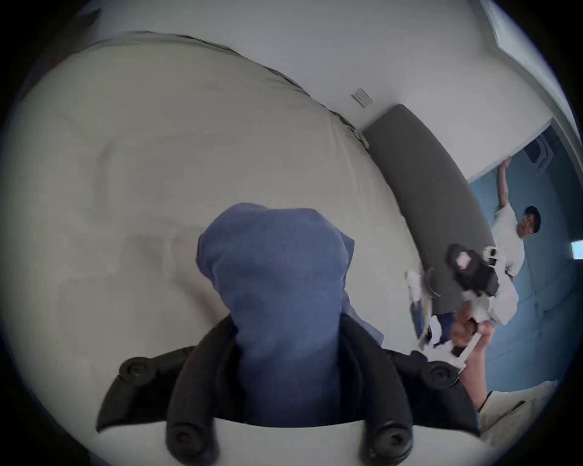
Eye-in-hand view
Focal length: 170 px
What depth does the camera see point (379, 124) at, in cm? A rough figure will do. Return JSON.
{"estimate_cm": 116}

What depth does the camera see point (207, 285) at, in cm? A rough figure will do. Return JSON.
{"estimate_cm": 17}

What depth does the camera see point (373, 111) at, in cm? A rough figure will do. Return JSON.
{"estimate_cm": 107}

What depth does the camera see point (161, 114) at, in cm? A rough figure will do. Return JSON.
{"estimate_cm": 21}

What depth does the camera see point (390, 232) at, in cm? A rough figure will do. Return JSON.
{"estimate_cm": 65}

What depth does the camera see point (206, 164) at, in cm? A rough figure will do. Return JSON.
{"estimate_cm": 24}

